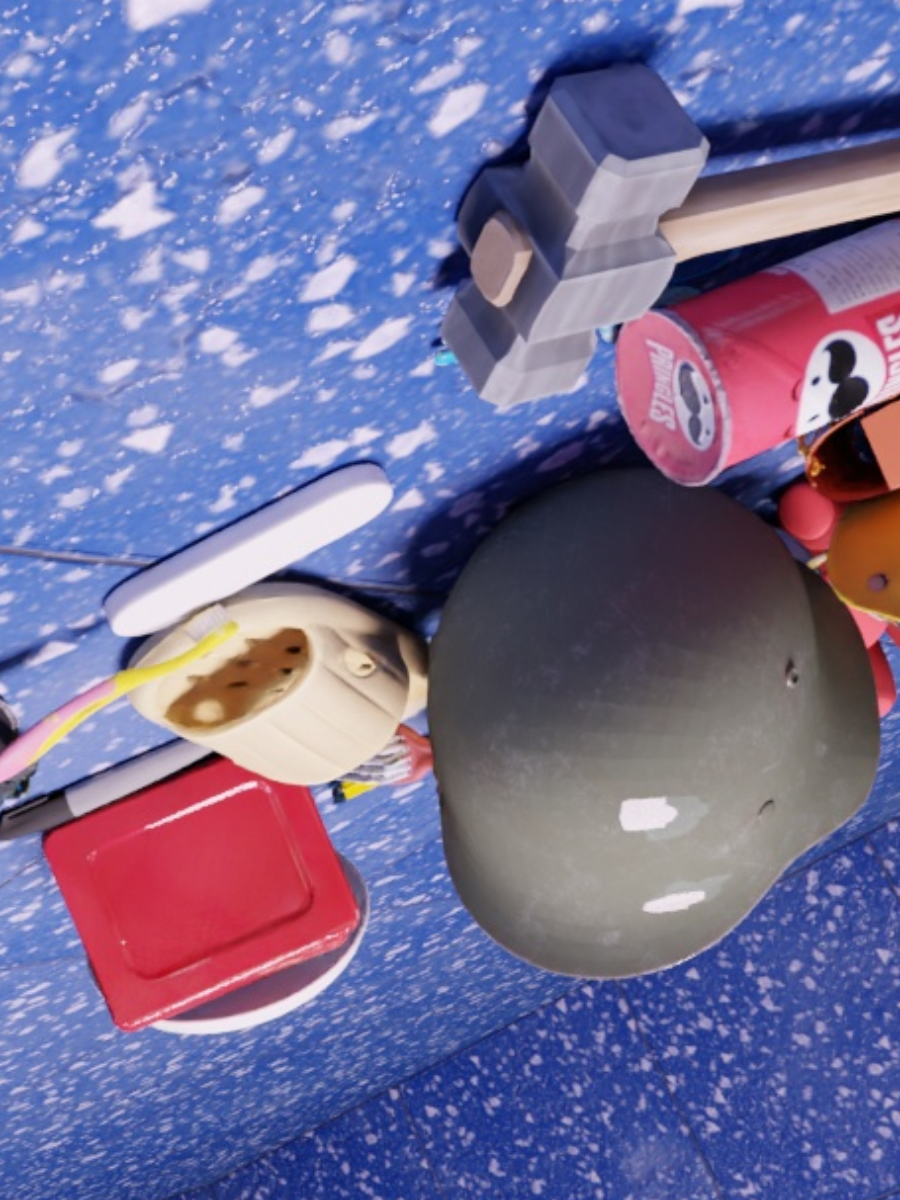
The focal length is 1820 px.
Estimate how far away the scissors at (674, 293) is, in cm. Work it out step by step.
Opposite edges: (434, 350), (760, 251)
Real span across the line of sight ~ 13.2 cm
Span in the image = sqrt((760 - 434)**2 + (350 - 251)**2) = 341 px
Distance from the camera = focal length * real span / span in the image = 1820 * 13.2 / 341 = 70.5 cm
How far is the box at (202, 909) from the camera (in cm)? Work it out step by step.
Opposite edges: (96, 985), (355, 870)
Real span across the line of sight ~ 16.4 cm
Span in the image = sqrt((355 - 96)**2 + (985 - 870)**2) = 283 px
Distance from the camera = focal length * real span / span in the image = 1820 * 16.4 / 283 = 105.5 cm
